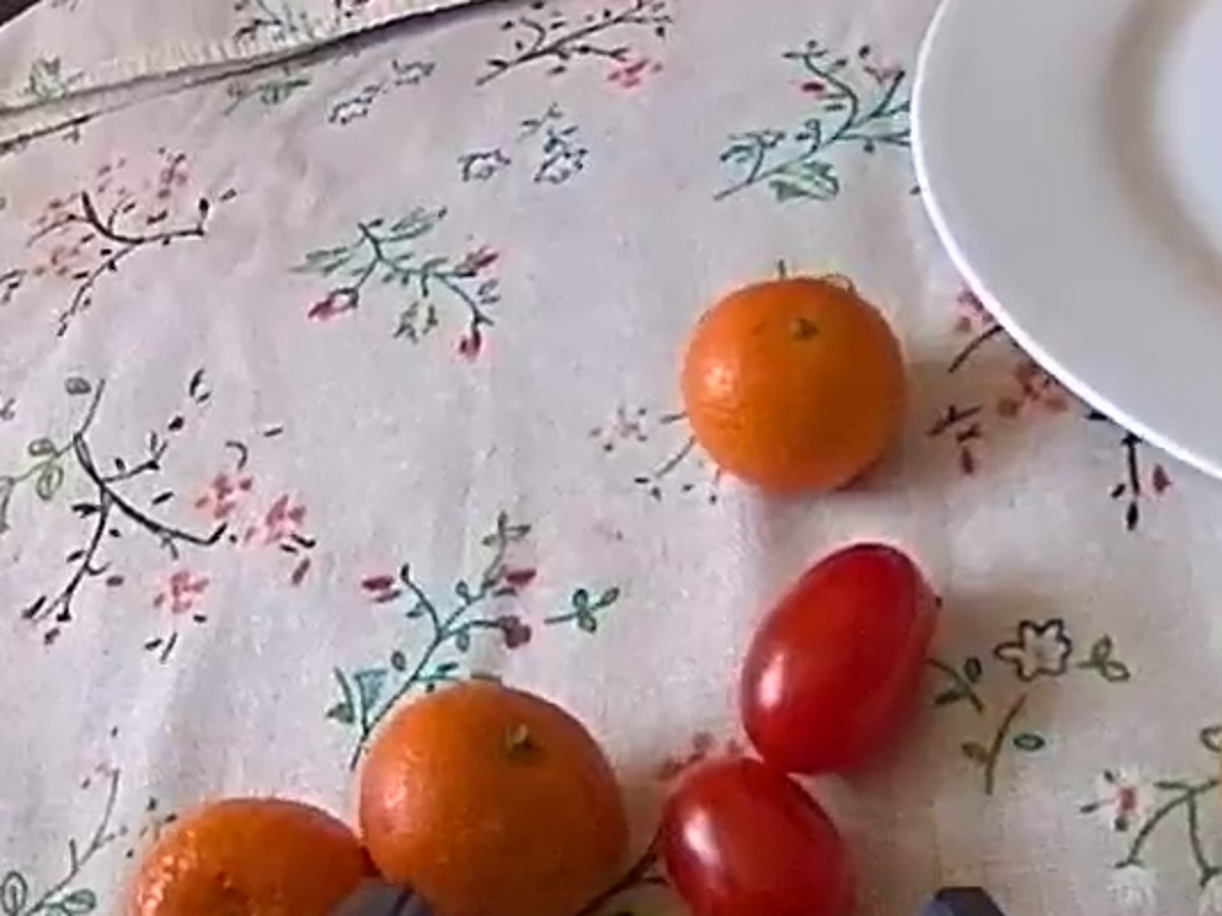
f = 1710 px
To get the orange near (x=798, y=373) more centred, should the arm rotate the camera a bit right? yes
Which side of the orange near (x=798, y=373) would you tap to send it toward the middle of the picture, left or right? right
